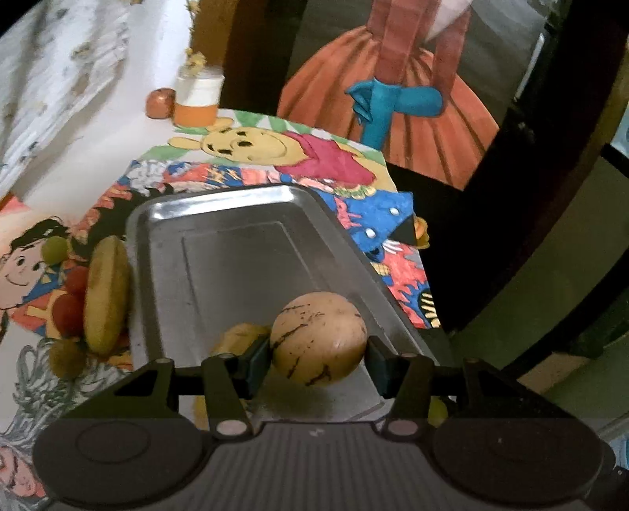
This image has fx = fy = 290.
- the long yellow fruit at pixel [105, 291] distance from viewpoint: 15.5 cm
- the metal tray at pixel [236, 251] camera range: 25.5 cm
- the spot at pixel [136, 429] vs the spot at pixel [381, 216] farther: the spot at pixel [381, 216]
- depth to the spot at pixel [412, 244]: 32.9 cm
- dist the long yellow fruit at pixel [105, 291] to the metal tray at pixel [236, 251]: 12.4 cm
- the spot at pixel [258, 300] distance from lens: 22.7 cm
